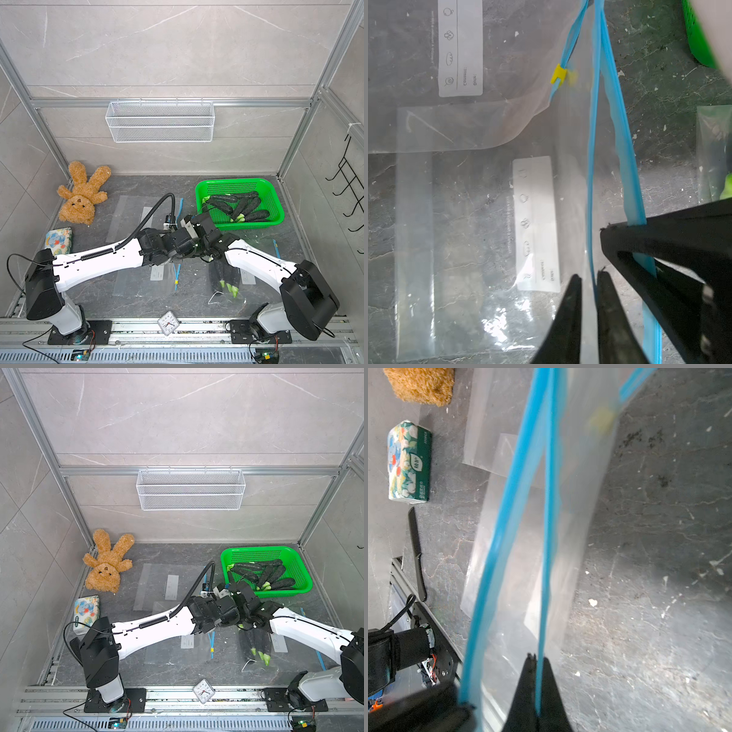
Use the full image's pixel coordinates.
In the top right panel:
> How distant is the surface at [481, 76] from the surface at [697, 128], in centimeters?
Roughly 26.3 cm.
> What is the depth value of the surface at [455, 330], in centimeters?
It's about 25.9 cm away.
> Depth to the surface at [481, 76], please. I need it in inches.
The surface at [481, 76] sits about 10.2 in away.
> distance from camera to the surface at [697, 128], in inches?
Looks like 8.2 in.
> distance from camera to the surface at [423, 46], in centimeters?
27.3 cm from the camera.
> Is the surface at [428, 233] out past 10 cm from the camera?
Yes.
